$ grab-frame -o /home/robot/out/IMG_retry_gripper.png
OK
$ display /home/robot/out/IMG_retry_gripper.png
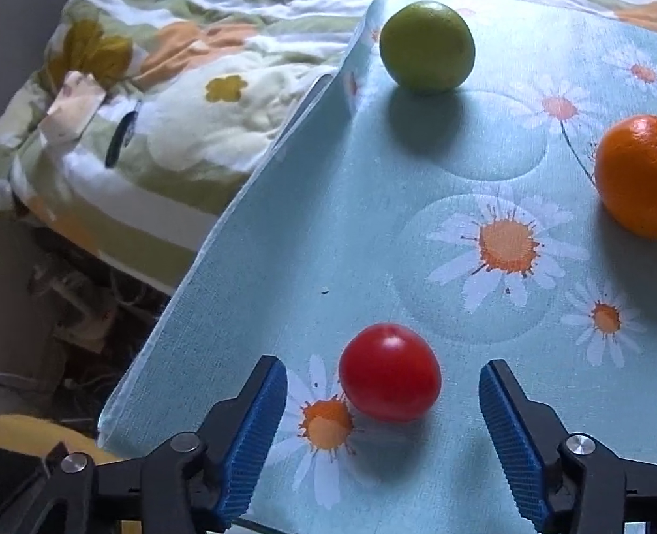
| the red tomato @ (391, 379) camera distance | 11.5 cm. |
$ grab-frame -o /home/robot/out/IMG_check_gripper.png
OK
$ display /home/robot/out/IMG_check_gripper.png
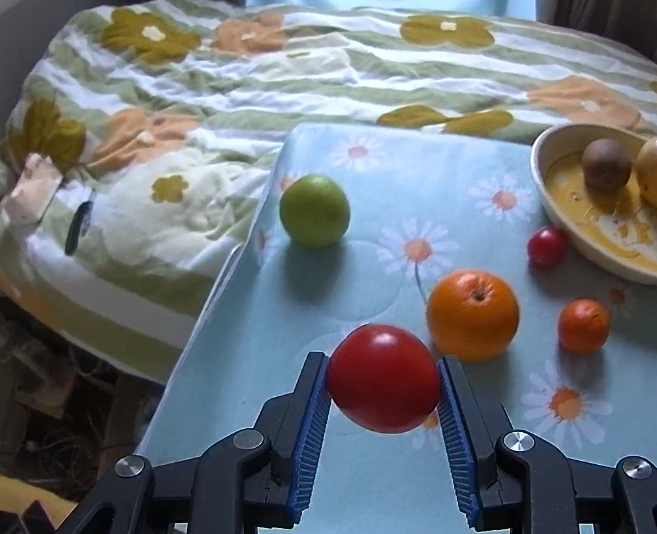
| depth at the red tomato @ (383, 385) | 9.8 cm. |
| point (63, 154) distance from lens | 74.0 cm. |
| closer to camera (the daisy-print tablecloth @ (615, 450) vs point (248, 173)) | The daisy-print tablecloth @ (615, 450). |
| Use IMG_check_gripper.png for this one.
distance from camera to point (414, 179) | 34.6 cm. |
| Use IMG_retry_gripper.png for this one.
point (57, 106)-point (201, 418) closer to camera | Point (201, 418). |
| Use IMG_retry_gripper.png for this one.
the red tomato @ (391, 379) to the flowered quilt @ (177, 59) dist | 76.9 cm. |
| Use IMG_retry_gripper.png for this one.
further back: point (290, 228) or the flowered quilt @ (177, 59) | The flowered quilt @ (177, 59). |
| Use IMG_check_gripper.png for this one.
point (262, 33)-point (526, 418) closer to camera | Point (526, 418). |
